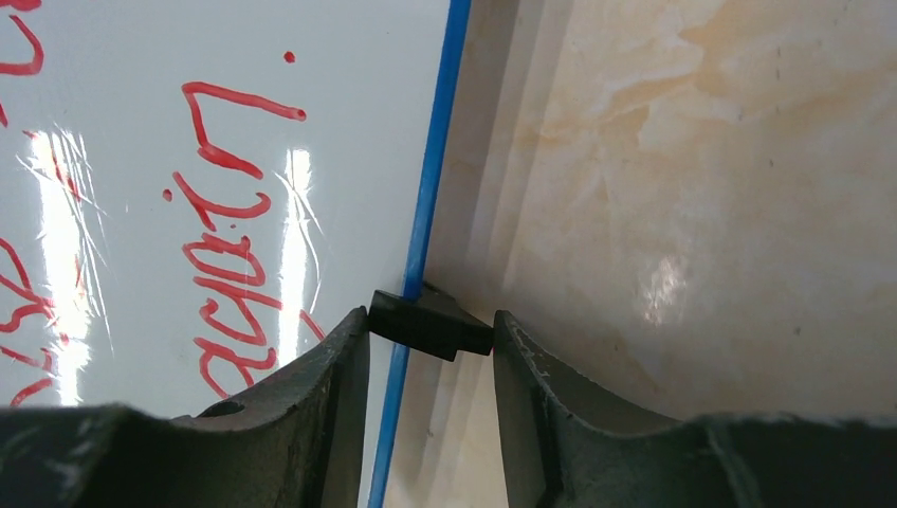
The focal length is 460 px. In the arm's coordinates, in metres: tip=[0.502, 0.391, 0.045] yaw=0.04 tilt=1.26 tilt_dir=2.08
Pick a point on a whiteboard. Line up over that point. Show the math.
Whiteboard: pixel (213, 129)
Where the gripper would land: (436, 320)
Gap right in the image: about -0.043 m
Gap up in the image: about 0.065 m
Image right, in the arm's axes = (cos(yaw), sin(yaw)) = (cos(0.04), sin(0.04)) = (0.999, 0.040)
Image up, in the arm's axes = (-sin(yaw), cos(yaw)) = (-0.040, 0.999)
Move = gap right * image right + gap up * image up = -0.043 * (0.999, 0.040) + 0.065 * (-0.040, 0.999) = (-0.046, 0.063) m
New position = tip + move = (0.502, 0.391) + (-0.046, 0.063) = (0.456, 0.454) m
Length of the move = sqrt((-0.046)^2 + 0.063^2) = 0.078 m
Lined up before moving (within 0.02 m)? 0.078 >= 0.02, so no
